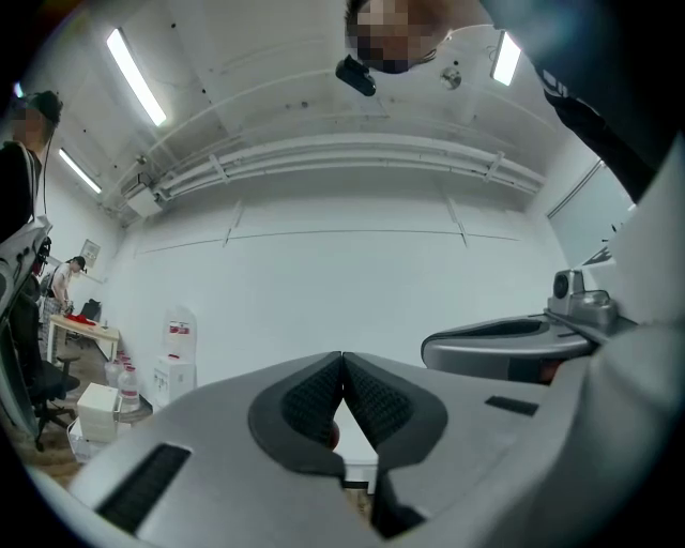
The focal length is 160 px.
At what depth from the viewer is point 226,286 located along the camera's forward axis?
1343 mm

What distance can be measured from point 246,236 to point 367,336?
5.033ft

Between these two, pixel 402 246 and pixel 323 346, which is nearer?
pixel 323 346

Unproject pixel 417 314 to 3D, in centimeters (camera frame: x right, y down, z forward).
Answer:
(57.2, 30.4, 113.8)

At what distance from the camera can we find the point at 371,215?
1.54 meters

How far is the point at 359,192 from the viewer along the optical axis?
66.38 inches

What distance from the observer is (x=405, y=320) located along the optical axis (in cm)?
112.8

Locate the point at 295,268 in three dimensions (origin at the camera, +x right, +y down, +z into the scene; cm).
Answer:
(-39.8, -5.1, 135.8)

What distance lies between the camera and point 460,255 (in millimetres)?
1294

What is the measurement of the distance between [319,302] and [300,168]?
1.30 meters

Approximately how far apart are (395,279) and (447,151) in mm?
1370

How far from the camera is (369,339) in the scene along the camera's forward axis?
3.606 ft

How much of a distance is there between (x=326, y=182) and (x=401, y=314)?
1.67 meters

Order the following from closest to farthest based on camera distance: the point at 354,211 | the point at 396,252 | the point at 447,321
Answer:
the point at 447,321 → the point at 396,252 → the point at 354,211

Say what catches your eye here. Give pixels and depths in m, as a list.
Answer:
- white wall (353, 289): 1.253 m

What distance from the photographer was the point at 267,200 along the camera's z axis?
5.759ft

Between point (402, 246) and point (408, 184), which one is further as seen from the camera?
point (408, 184)

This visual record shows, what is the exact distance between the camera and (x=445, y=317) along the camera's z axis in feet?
3.62
